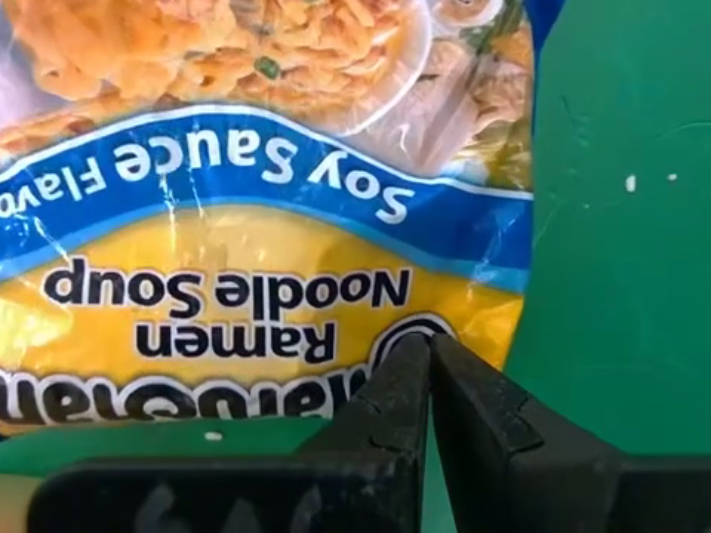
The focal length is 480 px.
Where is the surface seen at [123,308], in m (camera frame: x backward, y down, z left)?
(-0.098, 0.008, 0.046)

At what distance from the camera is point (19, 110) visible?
0.097m

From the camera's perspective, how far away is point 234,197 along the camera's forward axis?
96mm

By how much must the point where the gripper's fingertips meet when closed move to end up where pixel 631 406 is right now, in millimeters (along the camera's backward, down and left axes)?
(-7, 15, -52)

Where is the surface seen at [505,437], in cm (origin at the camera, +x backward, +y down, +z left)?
(-6.0, 2.2, -1.9)

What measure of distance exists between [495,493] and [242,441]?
0.082 m

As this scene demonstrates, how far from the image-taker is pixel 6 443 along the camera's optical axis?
0.432 feet

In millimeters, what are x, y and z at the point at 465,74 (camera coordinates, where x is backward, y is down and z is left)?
(-99, -40, -23)

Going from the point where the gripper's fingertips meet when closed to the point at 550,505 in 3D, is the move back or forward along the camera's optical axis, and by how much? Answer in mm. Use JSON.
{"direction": "back", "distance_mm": 63}

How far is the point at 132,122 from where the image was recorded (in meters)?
0.095

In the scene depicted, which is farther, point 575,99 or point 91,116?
point 575,99

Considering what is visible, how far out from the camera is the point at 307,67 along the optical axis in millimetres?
97

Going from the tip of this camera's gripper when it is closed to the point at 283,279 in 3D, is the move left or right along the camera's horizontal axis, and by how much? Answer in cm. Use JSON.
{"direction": "left", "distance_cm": 3.1}

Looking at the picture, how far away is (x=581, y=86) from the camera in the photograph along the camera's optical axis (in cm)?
11.7

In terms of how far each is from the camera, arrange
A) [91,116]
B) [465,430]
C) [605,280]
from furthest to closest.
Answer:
[605,280] > [91,116] > [465,430]

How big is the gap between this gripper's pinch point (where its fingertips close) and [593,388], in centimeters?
4.5

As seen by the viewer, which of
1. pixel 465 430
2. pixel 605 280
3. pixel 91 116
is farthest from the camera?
pixel 605 280

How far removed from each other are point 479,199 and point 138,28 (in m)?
0.076

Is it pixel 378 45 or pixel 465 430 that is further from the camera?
pixel 378 45

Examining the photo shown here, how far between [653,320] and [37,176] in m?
0.141

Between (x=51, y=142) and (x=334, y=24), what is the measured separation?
0.060m

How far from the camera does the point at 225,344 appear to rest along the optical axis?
0.324 feet

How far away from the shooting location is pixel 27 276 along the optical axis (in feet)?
0.321

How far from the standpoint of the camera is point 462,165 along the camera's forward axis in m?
0.099

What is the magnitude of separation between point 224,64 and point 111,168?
30mm

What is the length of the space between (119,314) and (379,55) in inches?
2.91

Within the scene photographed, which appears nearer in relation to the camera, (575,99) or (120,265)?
(120,265)
